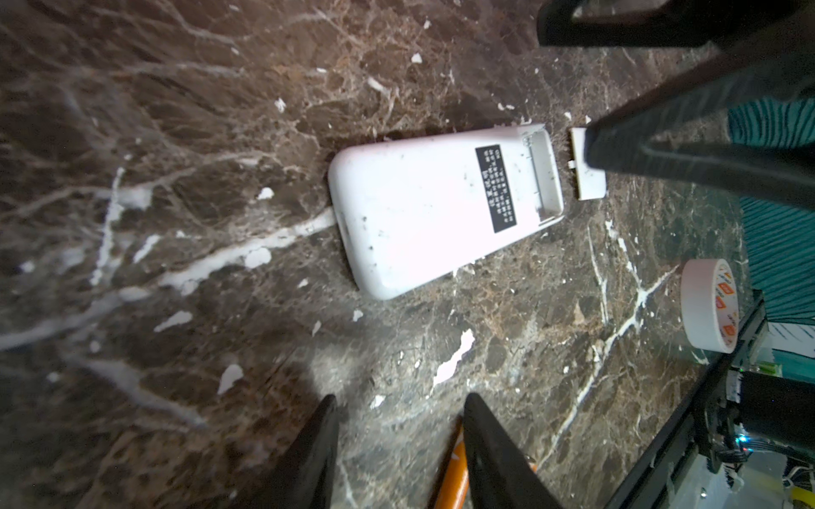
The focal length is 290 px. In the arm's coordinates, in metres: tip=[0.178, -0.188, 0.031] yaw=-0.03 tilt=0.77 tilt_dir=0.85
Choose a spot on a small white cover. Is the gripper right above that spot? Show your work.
Small white cover: at (591, 185)
Spot straight below the gripper: (365, 388)
Error right in the picture ≈ 0.174 m
Error up in the picture ≈ 0.102 m
Picture right, in the arm's axes = (cos(yaw), sin(yaw)) = (cos(-0.03), sin(-0.03)) = (1.000, -0.030)
Picture up, in the arm's axes = (-sin(yaw), cos(yaw)) = (0.030, 1.000)
Move = error right * picture right + error up * picture up = 0.174 * (1.000, -0.030) + 0.102 * (0.030, 1.000) = (0.177, 0.097) m
New position = tip + move = (0.178, -0.188) + (0.177, 0.097) = (0.355, -0.091) m
Distance to move = sqrt(0.177^2 + 0.097^2) = 0.202 m
Lined up (within 0.02 m)? 0.202 >= 0.02, so no
